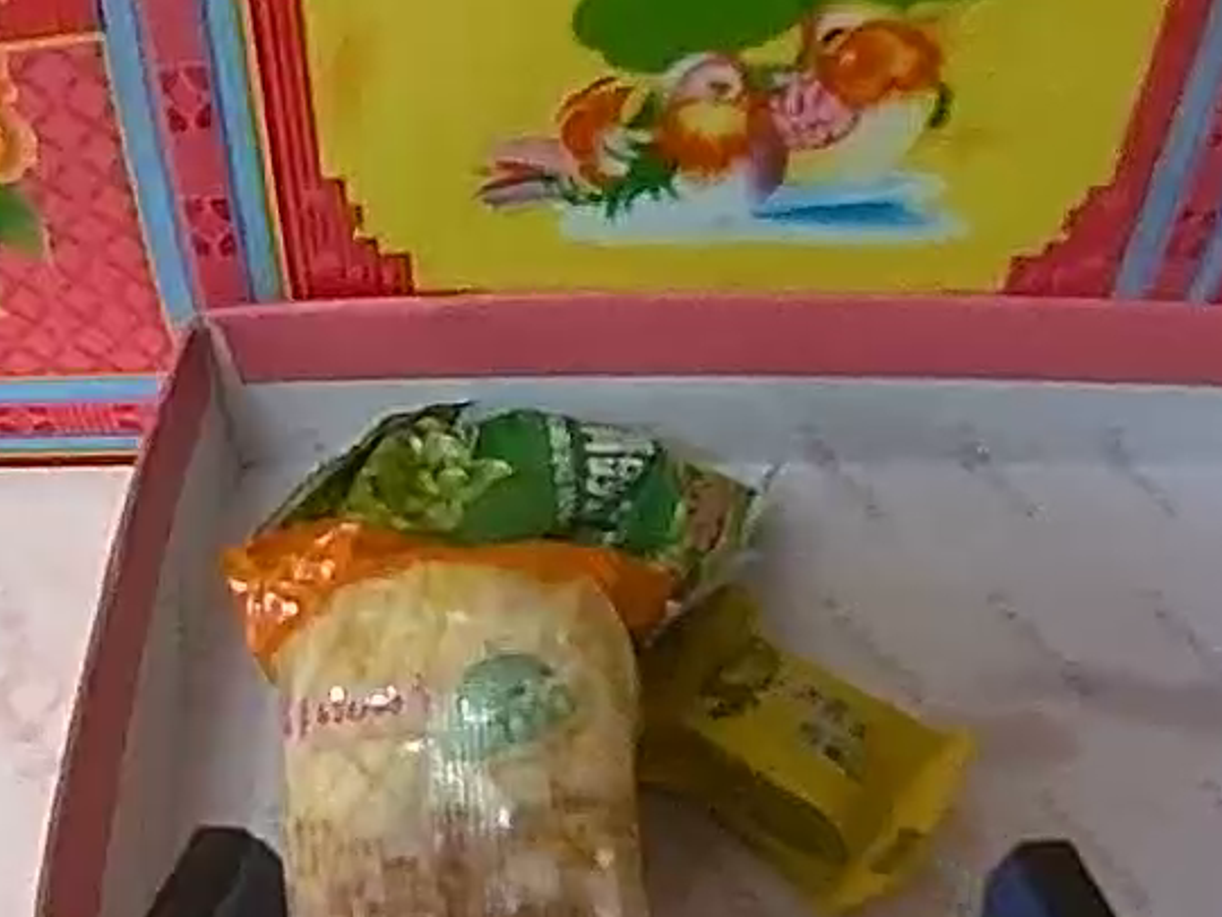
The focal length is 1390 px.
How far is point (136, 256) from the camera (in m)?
0.192
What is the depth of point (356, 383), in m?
0.208
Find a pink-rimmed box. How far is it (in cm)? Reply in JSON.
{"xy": [1014, 533], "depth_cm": 21.5}
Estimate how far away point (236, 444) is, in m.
0.211
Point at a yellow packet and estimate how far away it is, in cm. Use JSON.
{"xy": [813, 768], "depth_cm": 16.8}
